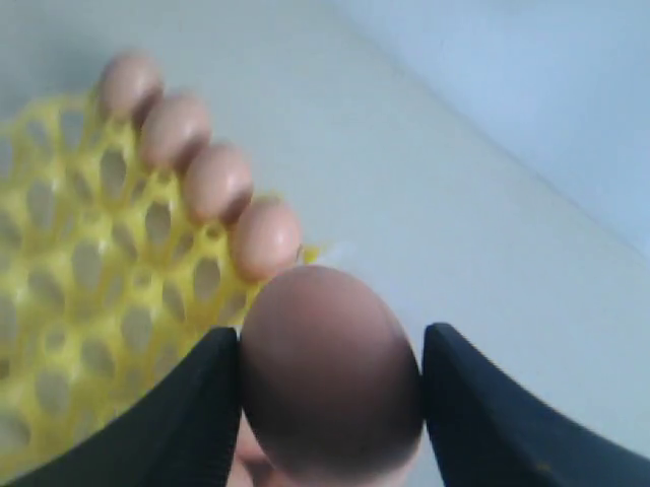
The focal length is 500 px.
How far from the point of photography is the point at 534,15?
0.405m

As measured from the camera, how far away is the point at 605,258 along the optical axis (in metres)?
0.426

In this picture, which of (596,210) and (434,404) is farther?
(596,210)

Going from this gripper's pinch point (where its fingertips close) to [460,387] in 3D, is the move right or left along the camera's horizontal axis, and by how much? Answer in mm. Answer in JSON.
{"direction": "right", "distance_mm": 23}

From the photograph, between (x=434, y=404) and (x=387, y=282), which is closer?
(x=434, y=404)

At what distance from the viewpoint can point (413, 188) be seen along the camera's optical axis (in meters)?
0.409

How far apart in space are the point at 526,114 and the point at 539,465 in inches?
17.22

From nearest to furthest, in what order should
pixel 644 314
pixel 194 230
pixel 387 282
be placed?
1. pixel 194 230
2. pixel 387 282
3. pixel 644 314

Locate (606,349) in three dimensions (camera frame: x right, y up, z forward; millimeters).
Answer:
(211, -93, 377)

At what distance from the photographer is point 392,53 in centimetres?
48.7

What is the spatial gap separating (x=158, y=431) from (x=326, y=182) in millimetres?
320

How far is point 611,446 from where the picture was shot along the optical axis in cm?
6.9

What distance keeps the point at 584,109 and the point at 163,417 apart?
429mm

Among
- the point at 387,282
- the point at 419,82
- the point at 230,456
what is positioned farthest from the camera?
the point at 419,82

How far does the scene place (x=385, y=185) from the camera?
1.322ft

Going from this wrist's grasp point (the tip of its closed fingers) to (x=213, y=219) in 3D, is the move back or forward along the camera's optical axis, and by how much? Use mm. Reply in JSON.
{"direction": "forward", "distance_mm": 173}

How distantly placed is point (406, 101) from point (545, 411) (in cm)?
40.7

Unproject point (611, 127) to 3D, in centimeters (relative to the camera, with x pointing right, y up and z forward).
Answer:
(23.1, 7.8, 40.5)

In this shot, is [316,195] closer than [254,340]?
No

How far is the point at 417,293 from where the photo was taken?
0.359 metres

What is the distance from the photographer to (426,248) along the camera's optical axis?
1.253ft

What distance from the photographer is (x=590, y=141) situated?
423 millimetres

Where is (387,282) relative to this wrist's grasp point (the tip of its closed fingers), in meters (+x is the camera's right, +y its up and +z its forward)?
(0.044, -0.008, 0.237)

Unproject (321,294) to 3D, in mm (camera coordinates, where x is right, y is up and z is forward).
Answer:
(0, -16, 114)

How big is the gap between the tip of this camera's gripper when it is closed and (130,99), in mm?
257

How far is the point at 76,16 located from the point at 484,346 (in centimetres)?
40.0

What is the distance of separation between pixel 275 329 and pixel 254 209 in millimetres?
181
